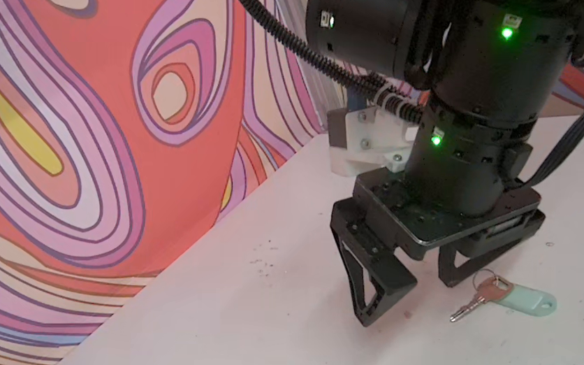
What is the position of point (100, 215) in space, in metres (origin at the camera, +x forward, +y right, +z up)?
(0.644, -0.269, -0.046)

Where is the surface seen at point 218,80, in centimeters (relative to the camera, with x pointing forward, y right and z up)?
(76.2, -11.8, 14.3)

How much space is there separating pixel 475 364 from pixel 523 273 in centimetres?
9.3

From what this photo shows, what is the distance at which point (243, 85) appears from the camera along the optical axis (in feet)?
2.600

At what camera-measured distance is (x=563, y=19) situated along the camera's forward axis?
0.222 meters

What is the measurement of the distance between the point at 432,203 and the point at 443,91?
0.199 feet

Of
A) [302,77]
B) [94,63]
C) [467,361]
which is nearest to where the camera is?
[467,361]

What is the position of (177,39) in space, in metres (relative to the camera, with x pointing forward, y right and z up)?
(0.718, -0.170, 0.191)

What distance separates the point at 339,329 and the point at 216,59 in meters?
0.487

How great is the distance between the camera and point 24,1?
589 millimetres

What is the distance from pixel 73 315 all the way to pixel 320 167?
1.345 feet

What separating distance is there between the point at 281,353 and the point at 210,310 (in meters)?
0.138

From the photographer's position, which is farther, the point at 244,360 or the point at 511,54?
the point at 244,360

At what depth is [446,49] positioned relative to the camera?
0.249 metres

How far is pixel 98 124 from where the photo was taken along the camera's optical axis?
64.4 cm

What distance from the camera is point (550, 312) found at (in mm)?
339

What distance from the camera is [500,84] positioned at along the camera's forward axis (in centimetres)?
23.8

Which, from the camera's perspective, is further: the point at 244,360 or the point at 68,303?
the point at 68,303

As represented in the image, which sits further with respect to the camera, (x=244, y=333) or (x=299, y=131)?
(x=299, y=131)

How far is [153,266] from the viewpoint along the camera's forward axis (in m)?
0.692

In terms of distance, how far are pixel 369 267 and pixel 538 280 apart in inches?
6.29

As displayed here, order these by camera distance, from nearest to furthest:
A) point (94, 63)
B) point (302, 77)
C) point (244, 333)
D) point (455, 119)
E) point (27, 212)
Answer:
1. point (455, 119)
2. point (244, 333)
3. point (27, 212)
4. point (94, 63)
5. point (302, 77)

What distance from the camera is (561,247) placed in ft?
1.277
